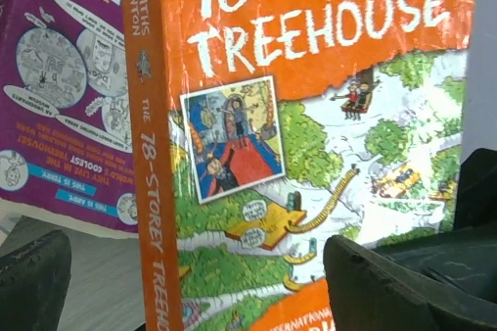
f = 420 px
<question>Treating the image as a 2D array with row 0 at the bottom, is the orange paperback book @ [298, 47] in a lower-numbered row than the purple book @ [45, 158]?</question>
<answer>No.</answer>
<question>Where would you grab the purple book @ [45, 158], its left or right side, to pull it in toward the middle of the image?</question>
<answer>Right.</answer>
<question>If someone denied that the purple book @ [45, 158] is nearer the camera than the orange paperback book @ [298, 47], would they be right or wrong?</question>
<answer>Right.</answer>
<question>If I put my fingers on the left side of the orange paperback book @ [298, 47], from the camera's view, are they between the orange paperback book @ [298, 47] and the purple book @ [45, 158]?</question>
<answer>Yes.</answer>
